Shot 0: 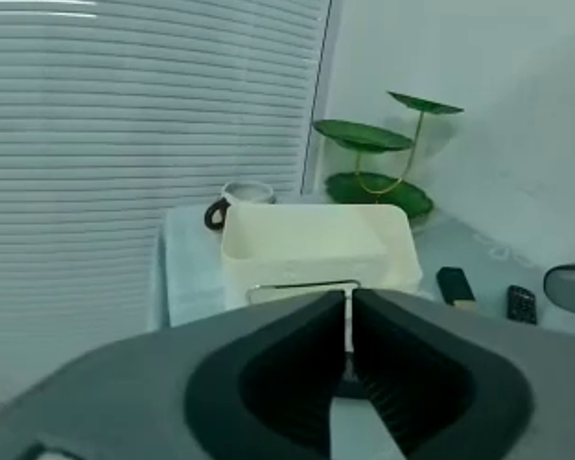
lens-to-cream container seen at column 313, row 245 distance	16.7 inches.
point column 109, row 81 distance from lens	16.9 inches.
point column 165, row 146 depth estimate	20.9 inches.
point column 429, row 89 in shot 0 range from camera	23.4 inches.
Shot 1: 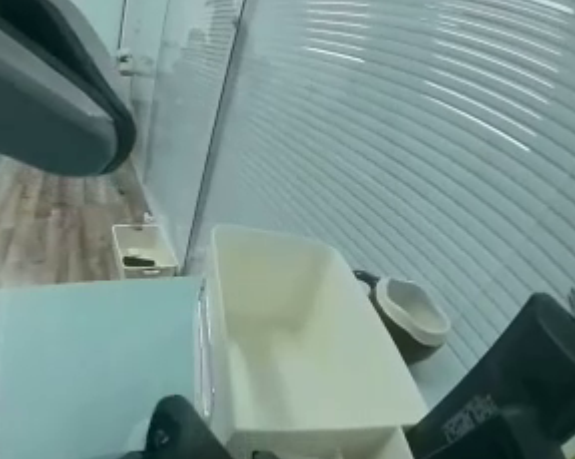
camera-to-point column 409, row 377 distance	6.9 inches.
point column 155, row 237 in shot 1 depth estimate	59.2 inches.
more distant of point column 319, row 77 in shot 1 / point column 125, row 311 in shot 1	Point column 319, row 77 in shot 1.
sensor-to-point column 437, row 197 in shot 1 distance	18.2 inches.
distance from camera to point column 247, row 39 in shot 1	35.5 inches.
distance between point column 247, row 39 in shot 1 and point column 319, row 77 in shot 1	15.4 inches.
